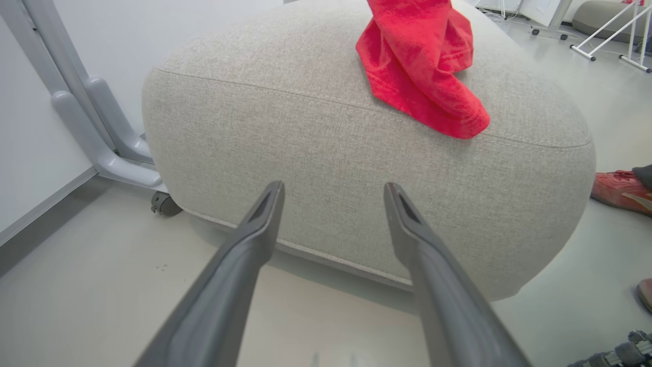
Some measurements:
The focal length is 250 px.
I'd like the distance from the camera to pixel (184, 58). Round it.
Around 29 centimeters.
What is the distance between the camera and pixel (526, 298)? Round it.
It's about 42 centimeters away.
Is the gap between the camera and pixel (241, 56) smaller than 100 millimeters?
no
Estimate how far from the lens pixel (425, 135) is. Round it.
23 centimeters from the camera.
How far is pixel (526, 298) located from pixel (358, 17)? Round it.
Somewhere around 54 centimeters.
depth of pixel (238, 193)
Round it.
Its depth is about 32 centimeters.
